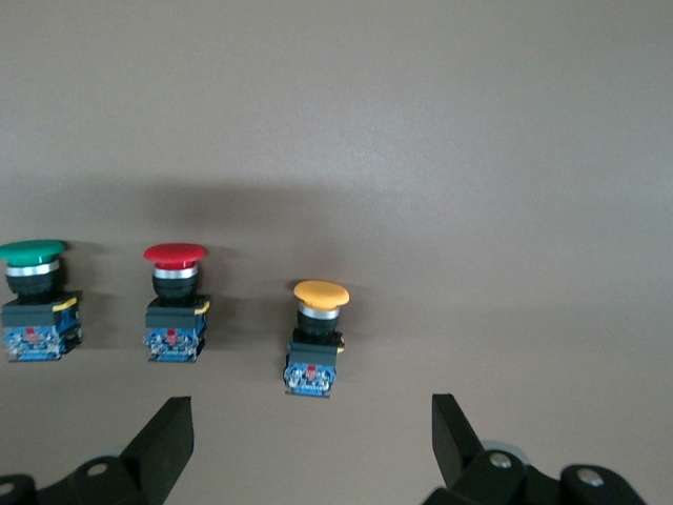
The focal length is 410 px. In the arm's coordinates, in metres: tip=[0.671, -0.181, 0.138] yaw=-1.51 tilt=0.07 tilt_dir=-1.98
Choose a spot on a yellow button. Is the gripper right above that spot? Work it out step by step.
Yellow button: at (317, 339)
Where the gripper would land: (311, 315)
Offset right in the image ~ 0.004 m
Offset up in the image ~ -0.018 m
Image right, in the arm's axes = (cos(yaw), sin(yaw)) = (cos(-1.51), sin(-1.51)) = (0.061, -0.998)
Image up, in the arm's axes = (-sin(yaw), cos(yaw)) = (0.998, 0.061)
Move = offset right * image right + offset up * image up = 0.004 * (0.061, -0.998) + (-0.018) * (0.998, 0.061) = (-0.018, -0.005) m
New position = tip + move = (0.671, -0.181) + (-0.018, -0.005) = (0.653, -0.186) m
Length of the move = sqrt((-0.018)**2 + (-0.005)**2) = 0.019 m
Lined up (within 0.02 m)? 0.019 < 0.02, so yes
